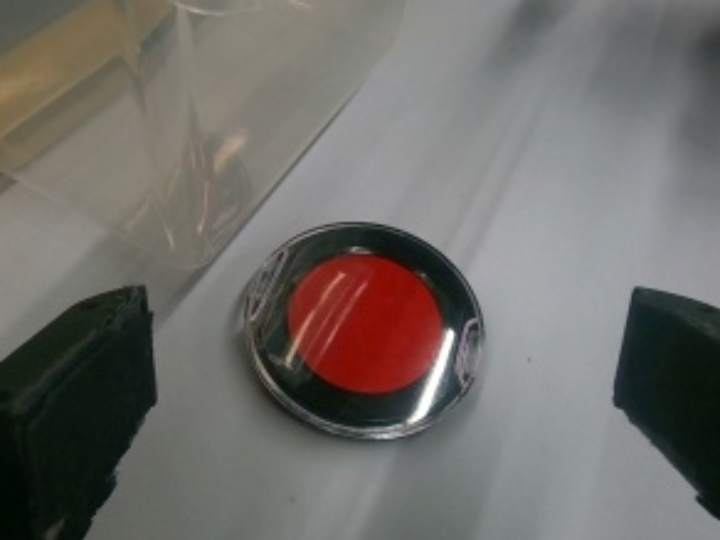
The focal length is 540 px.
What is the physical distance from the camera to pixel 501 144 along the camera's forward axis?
0.20 m

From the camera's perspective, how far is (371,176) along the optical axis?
0.602 ft

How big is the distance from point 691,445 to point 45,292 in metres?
0.15

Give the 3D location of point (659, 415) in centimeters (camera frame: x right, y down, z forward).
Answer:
(4.7, 2.3, 8.5)

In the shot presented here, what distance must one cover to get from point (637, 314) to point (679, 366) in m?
0.01

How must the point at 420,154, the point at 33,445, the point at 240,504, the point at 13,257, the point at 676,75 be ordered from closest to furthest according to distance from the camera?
1. the point at 33,445
2. the point at 240,504
3. the point at 13,257
4. the point at 420,154
5. the point at 676,75

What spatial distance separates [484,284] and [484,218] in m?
0.03

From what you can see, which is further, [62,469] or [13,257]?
[13,257]

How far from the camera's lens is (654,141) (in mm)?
214

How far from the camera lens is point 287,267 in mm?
146

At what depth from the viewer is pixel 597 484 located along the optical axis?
0.13 metres

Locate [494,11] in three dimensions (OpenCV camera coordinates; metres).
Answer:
(0.063, -0.123, 0.256)

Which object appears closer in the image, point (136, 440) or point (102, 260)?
point (136, 440)

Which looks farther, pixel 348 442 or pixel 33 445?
pixel 348 442

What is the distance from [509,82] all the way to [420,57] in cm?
3.8

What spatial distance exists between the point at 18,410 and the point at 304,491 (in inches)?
3.09

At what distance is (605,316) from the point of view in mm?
163

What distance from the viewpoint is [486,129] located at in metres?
0.21

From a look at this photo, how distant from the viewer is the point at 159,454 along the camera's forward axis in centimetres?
12.2

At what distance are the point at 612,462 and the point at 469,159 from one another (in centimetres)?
10.9

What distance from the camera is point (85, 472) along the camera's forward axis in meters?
0.07

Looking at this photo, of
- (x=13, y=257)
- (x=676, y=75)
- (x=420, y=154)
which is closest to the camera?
(x=13, y=257)

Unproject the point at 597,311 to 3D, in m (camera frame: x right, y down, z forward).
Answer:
(0.072, 0.013, 0.164)
